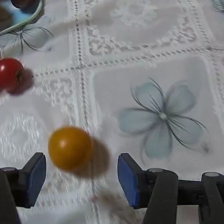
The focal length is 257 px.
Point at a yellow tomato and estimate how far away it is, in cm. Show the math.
Position in the image: (70, 147)
Edge pixels: (47, 144), (92, 153)
Size in the image = √((92 − 47)² + (153 − 144)²) = 46 px
True size ≈ 3.7 cm
Distance from the camera = focal length × true size / size in the image = 257 × 3.7 / 46 = 20.7 cm
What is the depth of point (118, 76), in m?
0.244
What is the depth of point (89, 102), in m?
0.239
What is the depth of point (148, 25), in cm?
26.3
